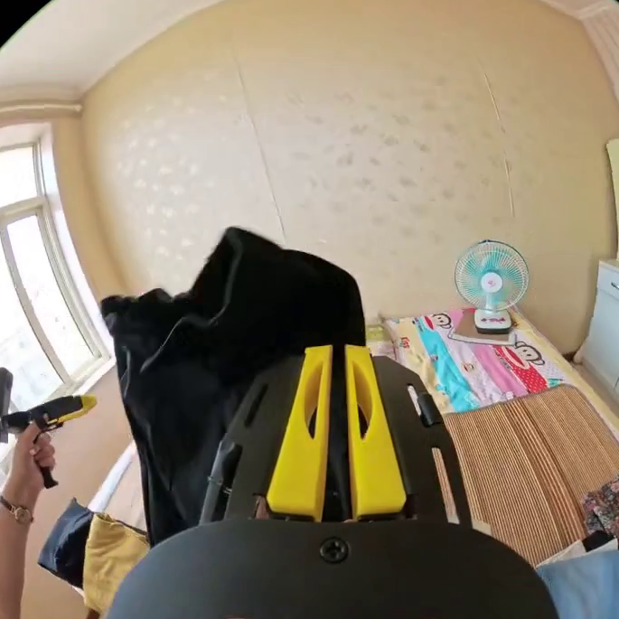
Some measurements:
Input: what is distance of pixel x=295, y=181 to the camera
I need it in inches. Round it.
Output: 53
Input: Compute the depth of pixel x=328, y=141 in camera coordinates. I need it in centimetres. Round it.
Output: 124
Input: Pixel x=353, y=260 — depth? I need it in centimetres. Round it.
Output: 144
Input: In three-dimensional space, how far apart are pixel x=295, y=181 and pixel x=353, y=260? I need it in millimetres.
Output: 557
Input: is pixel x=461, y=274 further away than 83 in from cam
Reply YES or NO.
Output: NO
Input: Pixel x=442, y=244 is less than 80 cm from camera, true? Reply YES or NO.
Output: NO
